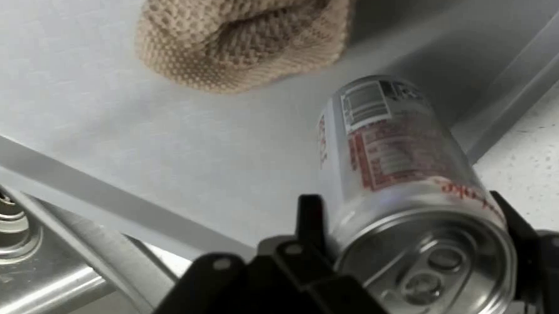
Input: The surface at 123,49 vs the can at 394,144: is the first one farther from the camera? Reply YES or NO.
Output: YES
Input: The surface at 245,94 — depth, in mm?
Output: About 264 mm
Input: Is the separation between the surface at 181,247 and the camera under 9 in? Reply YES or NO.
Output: NO
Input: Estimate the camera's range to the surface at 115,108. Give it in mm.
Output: About 270 mm
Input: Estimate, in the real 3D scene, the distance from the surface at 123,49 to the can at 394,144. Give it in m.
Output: About 0.167 m
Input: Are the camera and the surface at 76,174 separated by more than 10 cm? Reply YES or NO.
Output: YES
